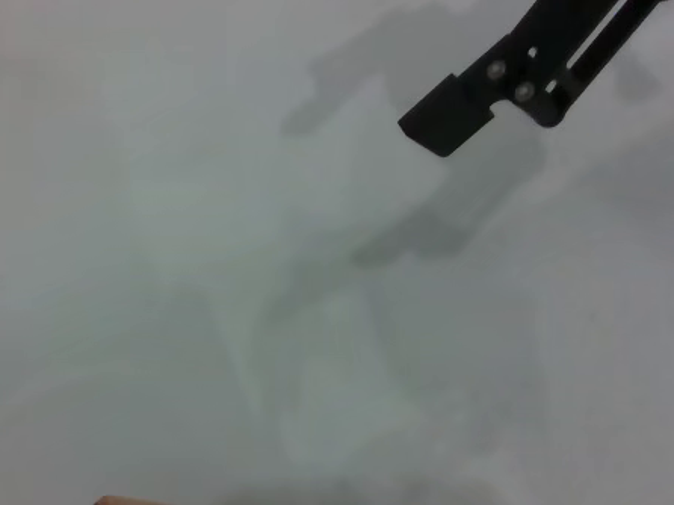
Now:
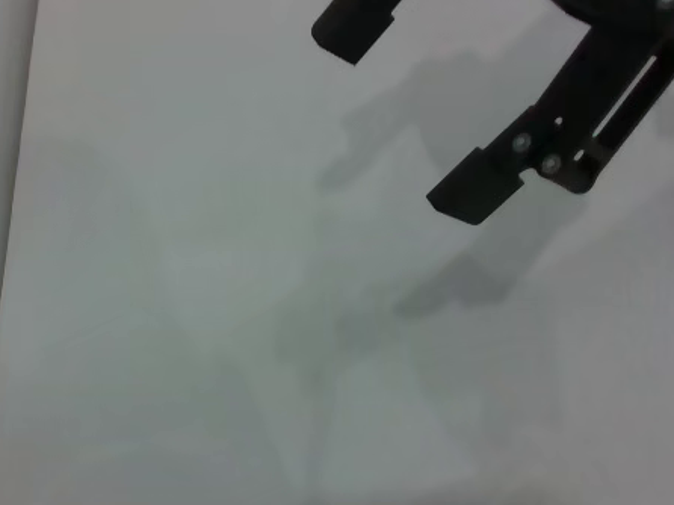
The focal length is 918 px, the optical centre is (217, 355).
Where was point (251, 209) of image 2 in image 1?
[213, 148]
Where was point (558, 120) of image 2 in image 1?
[532, 51]
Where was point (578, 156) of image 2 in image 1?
[550, 87]
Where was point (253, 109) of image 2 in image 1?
[220, 48]
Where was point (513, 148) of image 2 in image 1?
[487, 75]
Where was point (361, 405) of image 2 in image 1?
[312, 349]
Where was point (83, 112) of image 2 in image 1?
[46, 41]
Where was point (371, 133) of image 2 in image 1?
[337, 79]
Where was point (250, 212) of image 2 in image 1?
[211, 151]
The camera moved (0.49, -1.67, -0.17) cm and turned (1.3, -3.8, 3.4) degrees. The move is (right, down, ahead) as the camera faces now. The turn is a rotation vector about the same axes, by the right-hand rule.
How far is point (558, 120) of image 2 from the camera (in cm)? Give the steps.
Match in image 1: (532, 51)
Lens distortion: small
Corrected for the turn = (532, 51) rotated by (-1.3, 3.8, -3.4) degrees = (580, 47)
Disparity in y = 47 − 120 = -73 px
Pixels from centre = 47 − 355 = -308 px
Depth = (focal length × move down − pixels from centre × move ahead) / disparity = (918 × (-1.67) − (-308) × (-0.17)) / (-73) = (-1533.06 − 52.36) / (-73) = -1585.42 / (-73) = 21.7 cm
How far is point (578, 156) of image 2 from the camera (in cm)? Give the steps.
Match in image 1: (550, 87)
Lens distortion: small
Corrected for the turn = (550, 87) rotated by (-1.3, 3.8, -3.4) degrees = (602, 81)
Disparity in y = 81 − 156 = -75 px
Pixels from centre = 81 − 355 = -274 px
Depth = (focal length × move down − pixels from centre × move ahead) / disparity = (918 × (-1.67) − (-274) × (-0.17)) / (-75) = (-1533.06 − 46.58) / (-75) = -1579.64 / (-75) = 21.1 cm
